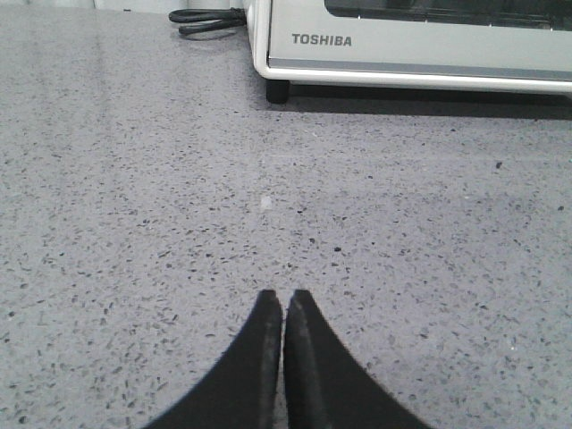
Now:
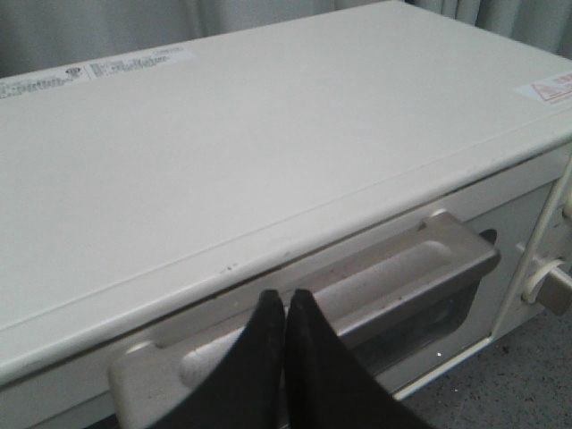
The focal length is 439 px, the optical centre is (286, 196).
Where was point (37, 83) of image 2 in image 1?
out of view
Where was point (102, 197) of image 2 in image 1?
out of view
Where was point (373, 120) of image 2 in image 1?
out of view
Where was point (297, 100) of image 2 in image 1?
out of view
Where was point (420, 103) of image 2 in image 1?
out of view
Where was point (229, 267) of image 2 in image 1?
out of view
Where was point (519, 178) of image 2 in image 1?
out of view
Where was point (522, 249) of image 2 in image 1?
out of view
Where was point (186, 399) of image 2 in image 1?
on the gripper
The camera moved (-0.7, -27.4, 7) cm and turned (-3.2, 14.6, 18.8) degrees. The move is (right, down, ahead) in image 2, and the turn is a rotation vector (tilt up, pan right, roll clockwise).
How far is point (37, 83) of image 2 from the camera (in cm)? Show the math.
Match in image 1: out of view, so can't triangulate
Depth by eye ≈ 25.4 cm
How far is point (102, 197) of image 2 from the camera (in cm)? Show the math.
Match in image 1: out of view, so can't triangulate
Depth by eye ≈ 16.6 cm
